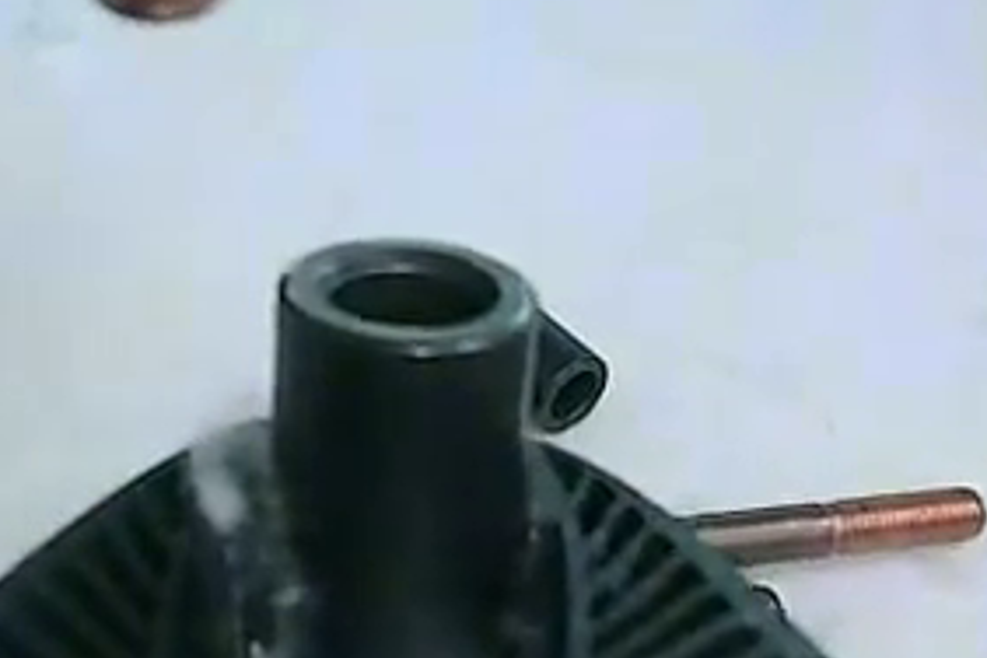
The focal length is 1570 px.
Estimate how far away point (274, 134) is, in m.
0.38
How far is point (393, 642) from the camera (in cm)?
11.6
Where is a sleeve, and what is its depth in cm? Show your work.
Position in the image: (407, 432)
Edge pixels: (273, 492), (528, 513)
Apparent span = √((528 − 273)² + (513 − 492)²) = 256 px
Actual span ≈ 1.9 cm
Depth = focal length × actual span / apparent span = 1570 × 1.9 / 256 = 11.7 cm
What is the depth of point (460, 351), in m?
0.11
